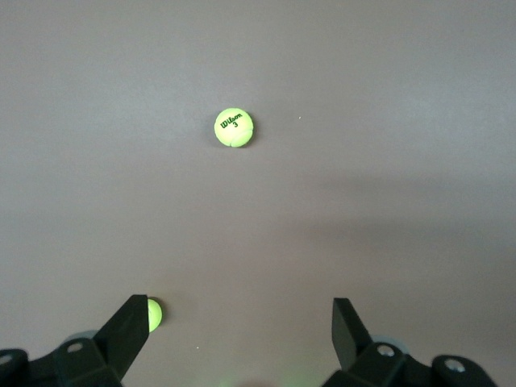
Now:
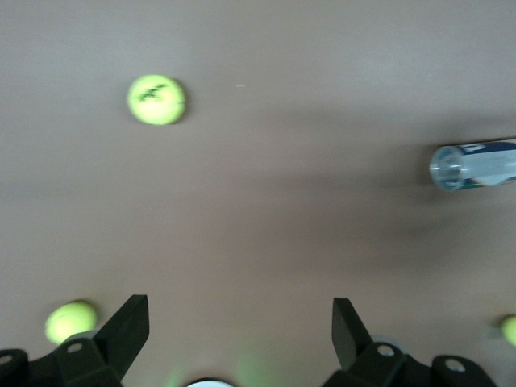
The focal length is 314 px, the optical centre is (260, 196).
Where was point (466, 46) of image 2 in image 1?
[499, 83]
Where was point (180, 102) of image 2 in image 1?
[250, 129]
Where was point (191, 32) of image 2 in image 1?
[262, 76]
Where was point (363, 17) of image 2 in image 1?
[403, 62]
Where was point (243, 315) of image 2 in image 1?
[292, 326]
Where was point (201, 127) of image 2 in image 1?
[265, 151]
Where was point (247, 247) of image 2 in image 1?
[300, 259]
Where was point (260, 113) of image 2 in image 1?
[315, 139]
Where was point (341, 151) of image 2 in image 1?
[386, 174]
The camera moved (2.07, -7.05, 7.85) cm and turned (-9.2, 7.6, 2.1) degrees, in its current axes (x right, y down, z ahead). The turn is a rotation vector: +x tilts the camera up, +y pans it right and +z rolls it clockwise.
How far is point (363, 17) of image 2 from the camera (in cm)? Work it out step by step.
Match in image 1: (403, 62)
Lens distortion: small
Corrected for the turn = (403, 62) rotated by (9.2, -7.6, -2.1) degrees = (359, 2)
Disparity in y = 2 - 17 = -15 px
Pixels from centre = 2 - 196 = -194 px
Depth = (focal length * move down - pixels from centre * move ahead) / disparity = (314 * (-7.05) - (-194) * 7.85) / (-15) = (-2213.7 - (-1522.9)) / (-15) = -690.8 / (-15) = 46.1 cm
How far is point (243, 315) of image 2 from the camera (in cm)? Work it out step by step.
Match in image 1: (292, 326)
Lens distortion: small
Corrected for the turn = (292, 326) rotated by (9.2, -7.6, -2.1) degrees = (253, 269)
Disparity in y = 269 - 315 = -46 px
Pixels from centre = 269 - 196 = 73 px
Depth = (focal length * move down - pixels from centre * move ahead) / disparity = (314 * (-7.05) - 73 * 7.85) / (-46) = (-2213.7 - 573.05) / (-46) = -2786.75 / (-46) = 60.6 cm
